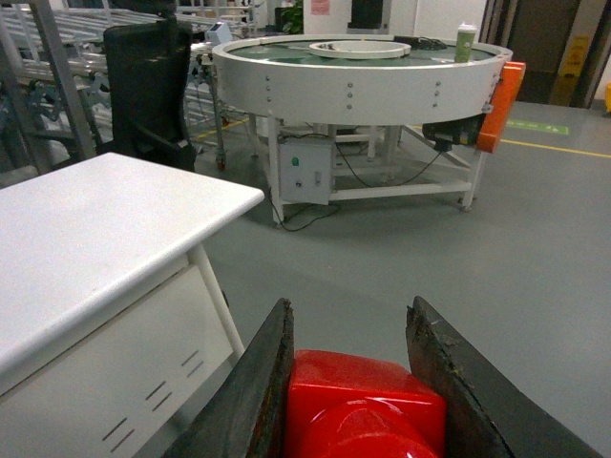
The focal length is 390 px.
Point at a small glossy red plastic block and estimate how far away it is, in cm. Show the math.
Position in the image: (327, 381)
Edges: (288, 404), (445, 404)
Size in pixels = 445 - 288 = 157 px
Physical size ≈ 3.2 cm
Depth = focal length * physical size / size in pixels = 390 * 3.2 / 157 = 7.9 cm
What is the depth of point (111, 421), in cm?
69.3
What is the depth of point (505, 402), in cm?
6.4
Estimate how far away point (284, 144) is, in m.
1.86
